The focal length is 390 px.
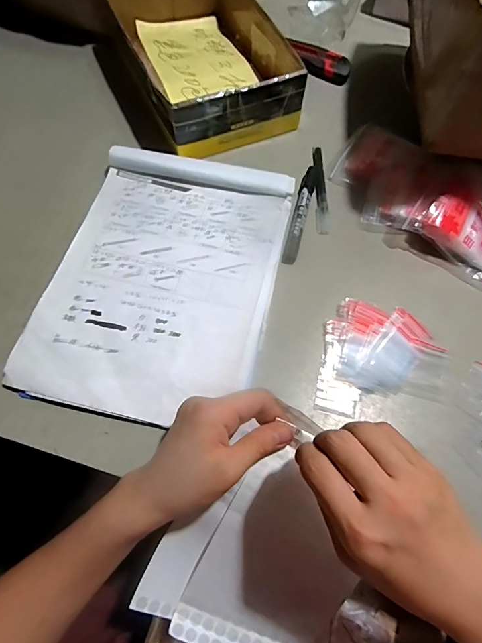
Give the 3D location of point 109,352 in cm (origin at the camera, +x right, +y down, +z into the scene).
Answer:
(-12.8, 3.1, 38.2)

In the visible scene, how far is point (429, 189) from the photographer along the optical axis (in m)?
0.449

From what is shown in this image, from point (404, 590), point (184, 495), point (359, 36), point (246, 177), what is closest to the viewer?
point (404, 590)

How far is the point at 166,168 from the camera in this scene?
1.576 feet

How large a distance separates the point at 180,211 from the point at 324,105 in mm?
259

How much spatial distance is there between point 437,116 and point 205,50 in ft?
1.152

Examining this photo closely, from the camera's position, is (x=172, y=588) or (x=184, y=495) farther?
(x=172, y=588)

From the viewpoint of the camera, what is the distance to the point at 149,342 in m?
0.389

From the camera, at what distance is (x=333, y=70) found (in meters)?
0.568

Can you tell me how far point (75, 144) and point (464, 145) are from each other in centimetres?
48.4

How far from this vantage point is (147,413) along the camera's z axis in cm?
35.8

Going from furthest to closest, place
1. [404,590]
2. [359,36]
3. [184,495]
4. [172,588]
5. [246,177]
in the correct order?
[359,36]
[246,177]
[172,588]
[184,495]
[404,590]

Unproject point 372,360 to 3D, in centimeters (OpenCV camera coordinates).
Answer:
(12.9, 3.9, 38.0)

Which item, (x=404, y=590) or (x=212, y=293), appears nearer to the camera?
(x=404, y=590)

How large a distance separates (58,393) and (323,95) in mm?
506

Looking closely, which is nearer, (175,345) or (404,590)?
(404,590)

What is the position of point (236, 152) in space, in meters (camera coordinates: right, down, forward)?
(-0.006, -0.218, 0.523)

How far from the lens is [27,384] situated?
366 mm

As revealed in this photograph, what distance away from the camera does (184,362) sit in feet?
1.248

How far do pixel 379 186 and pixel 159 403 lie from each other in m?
0.356

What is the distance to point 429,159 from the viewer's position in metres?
0.466

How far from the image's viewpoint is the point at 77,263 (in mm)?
422

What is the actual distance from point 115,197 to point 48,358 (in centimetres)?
20.1
